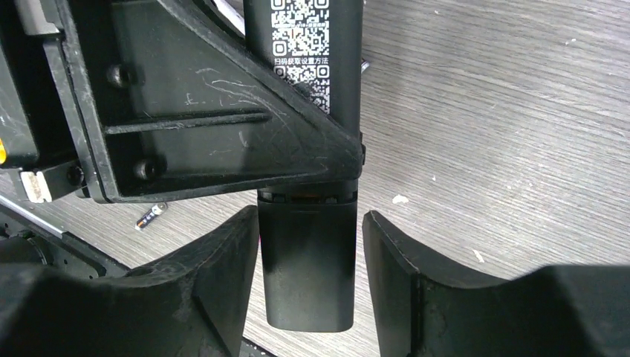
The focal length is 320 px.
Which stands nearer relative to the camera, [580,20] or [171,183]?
[171,183]

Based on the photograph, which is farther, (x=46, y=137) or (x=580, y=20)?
(x=580, y=20)

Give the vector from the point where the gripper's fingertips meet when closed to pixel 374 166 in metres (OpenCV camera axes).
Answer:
(0.044, -0.026, 0.077)

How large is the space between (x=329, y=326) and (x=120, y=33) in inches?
5.19

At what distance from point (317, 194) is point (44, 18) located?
0.095 m

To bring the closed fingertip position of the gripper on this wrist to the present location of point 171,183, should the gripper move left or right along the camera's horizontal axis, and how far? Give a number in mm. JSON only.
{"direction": "left", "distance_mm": 46}

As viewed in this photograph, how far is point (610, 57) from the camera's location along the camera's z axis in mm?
169

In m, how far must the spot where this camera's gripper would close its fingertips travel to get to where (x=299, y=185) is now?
0.033

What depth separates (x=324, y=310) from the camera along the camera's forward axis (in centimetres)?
13.5

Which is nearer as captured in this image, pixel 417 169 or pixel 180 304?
pixel 180 304

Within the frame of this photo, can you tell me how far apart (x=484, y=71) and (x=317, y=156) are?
0.140 metres

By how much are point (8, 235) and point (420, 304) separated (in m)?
0.510

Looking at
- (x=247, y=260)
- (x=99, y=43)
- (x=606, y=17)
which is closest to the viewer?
(x=99, y=43)

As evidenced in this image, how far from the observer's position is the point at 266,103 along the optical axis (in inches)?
4.09

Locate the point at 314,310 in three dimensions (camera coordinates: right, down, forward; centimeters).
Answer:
(-0.1, 5.5, 13.5)

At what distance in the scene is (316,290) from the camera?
0.437 ft

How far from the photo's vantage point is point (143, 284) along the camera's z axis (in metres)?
0.056

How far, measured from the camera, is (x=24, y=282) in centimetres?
3.4

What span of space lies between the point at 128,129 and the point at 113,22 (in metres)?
0.032

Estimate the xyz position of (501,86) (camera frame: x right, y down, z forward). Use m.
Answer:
(0.109, -0.055, 0.189)

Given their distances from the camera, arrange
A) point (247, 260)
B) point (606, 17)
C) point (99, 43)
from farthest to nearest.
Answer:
1. point (606, 17)
2. point (247, 260)
3. point (99, 43)

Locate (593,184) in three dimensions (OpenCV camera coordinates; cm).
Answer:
(16.1, 0.3, 18.5)

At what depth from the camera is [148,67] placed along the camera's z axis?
0.101 m

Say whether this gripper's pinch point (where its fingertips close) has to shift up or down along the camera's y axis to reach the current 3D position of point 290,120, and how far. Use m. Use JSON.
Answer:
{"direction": "up", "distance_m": 0.036}

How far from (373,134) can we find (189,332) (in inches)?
7.03

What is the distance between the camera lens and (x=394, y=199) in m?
0.227

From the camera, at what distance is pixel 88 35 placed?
8.9 cm
